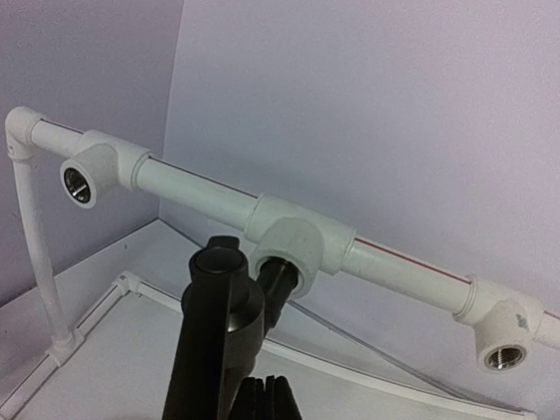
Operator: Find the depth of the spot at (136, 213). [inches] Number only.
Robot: 29.4
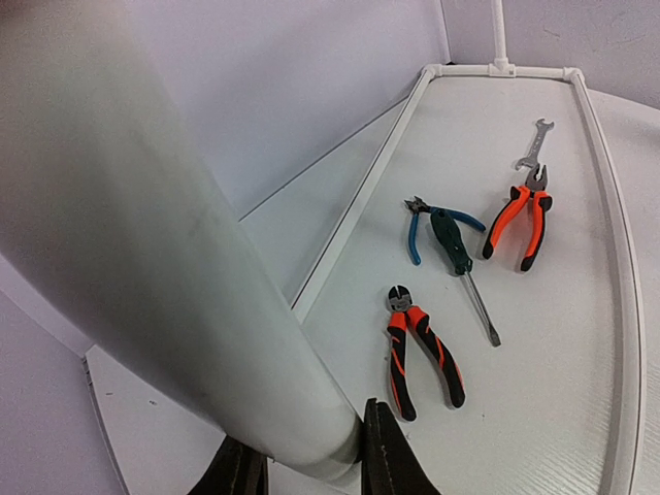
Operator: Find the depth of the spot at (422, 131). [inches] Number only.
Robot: 25.1
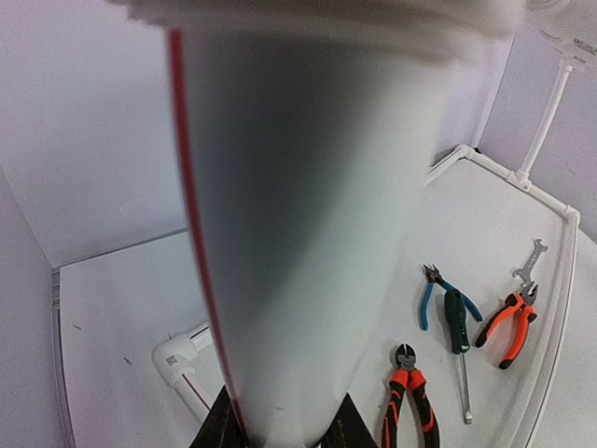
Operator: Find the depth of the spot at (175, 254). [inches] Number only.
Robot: 17.5
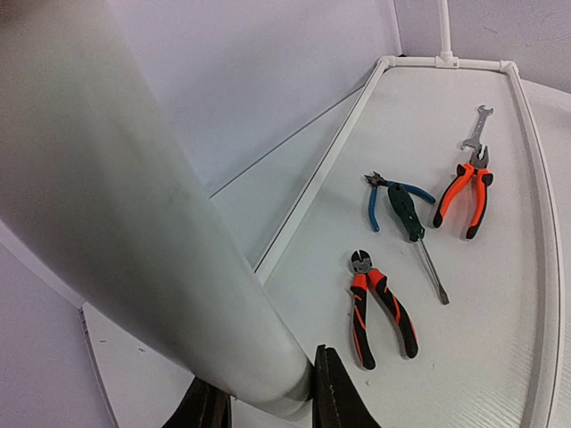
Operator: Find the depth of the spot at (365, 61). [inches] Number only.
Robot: 30.6
